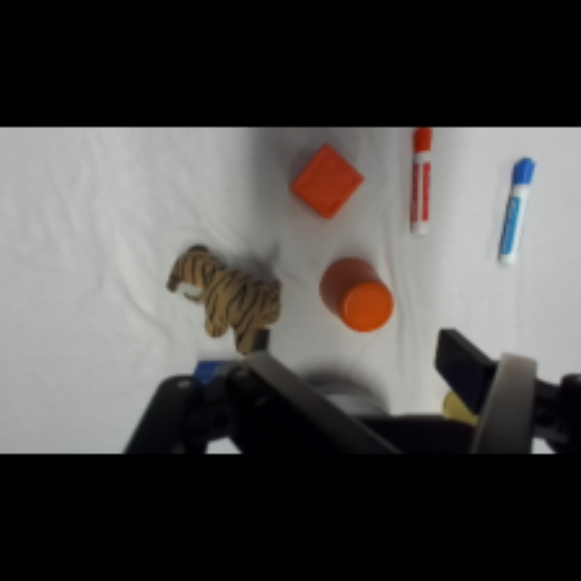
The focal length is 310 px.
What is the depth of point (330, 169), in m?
0.325
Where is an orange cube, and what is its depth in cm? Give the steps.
Location: (328, 182)
Opposite edges: (310, 203), (345, 161)
Size in pixels = √((345 - 310)² + (203 - 161)²) = 55 px
Real size ≈ 5.5 cm
Depth = focal length × real size / size in pixels = 310 × 5.5 / 55 = 31.0 cm
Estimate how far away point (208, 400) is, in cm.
10.1
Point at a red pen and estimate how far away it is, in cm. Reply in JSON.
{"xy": [421, 141], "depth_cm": 35.7}
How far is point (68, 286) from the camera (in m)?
0.384
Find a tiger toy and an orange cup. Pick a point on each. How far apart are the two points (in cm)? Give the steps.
Tiger toy: at (234, 299), depth ≈ 33.0 cm
Orange cup: at (351, 289), depth ≈ 32.8 cm
Gap across the image ≈ 12.3 cm
Depth gap = 33.0 - 32.8 = 0.2 cm
Total distance = √(gap across the image² + depth gap²) = √(12.3² + 0.2²) = 12.3 cm
